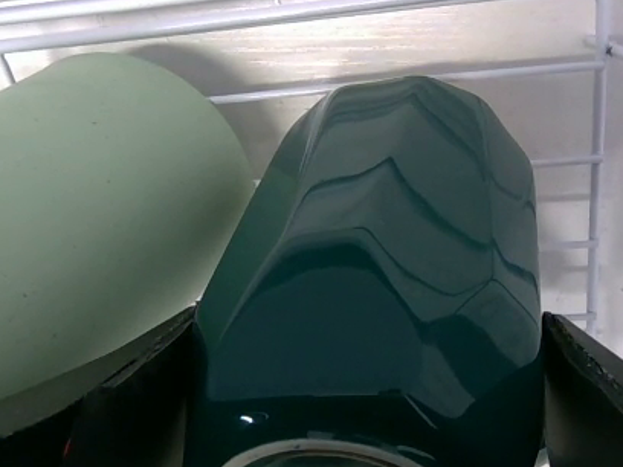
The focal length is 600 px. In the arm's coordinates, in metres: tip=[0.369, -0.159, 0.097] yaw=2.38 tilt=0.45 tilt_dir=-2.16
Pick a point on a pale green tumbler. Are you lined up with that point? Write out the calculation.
Pale green tumbler: pixel (52, 219)
Spot straight below the gripper: (377, 323)
Offset right in the image ≈ -0.066 m
Offset up in the image ≈ 0.032 m
Image right, in the arm's axes = (cos(yaw), sin(yaw)) = (cos(2.38), sin(2.38)) = (-0.724, 0.690)
Image up, in the arm's axes = (-sin(yaw), cos(yaw)) = (-0.690, -0.724)
Move = offset right * image right + offset up * image up = -0.066 * (-0.724, 0.690) + 0.032 * (-0.690, -0.724) = (0.026, -0.069) m
New position = tip + move = (0.369, -0.159) + (0.026, -0.069) = (0.395, -0.228) m
Length of the move = sqrt(0.026^2 + (-0.069)^2) = 0.074 m
Lined up (within 0.02 m)? 0.074 >= 0.02, so no
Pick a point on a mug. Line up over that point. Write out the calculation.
Mug: pixel (373, 264)
Spot straight below the gripper: (377, 323)
Offset right in the image ≈ 0.004 m
Offset up in the image ≈ 0.032 m
Image right, in the arm's axes = (cos(yaw), sin(yaw)) = (cos(2.38), sin(2.38)) = (-0.724, 0.690)
Image up, in the arm's axes = (-sin(yaw), cos(yaw)) = (-0.690, -0.724)
Move = offset right * image right + offset up * image up = 0.004 * (-0.724, 0.690) + 0.032 * (-0.690, -0.724) = (-0.025, -0.020) m
New position = tip + move = (0.369, -0.159) + (-0.025, -0.020) = (0.344, -0.179) m
Length of the move = sqrt((-0.025)^2 + (-0.020)^2) = 0.032 m
Lined up to begin with (within 0.02 m)? 0.032 >= 0.02, so no
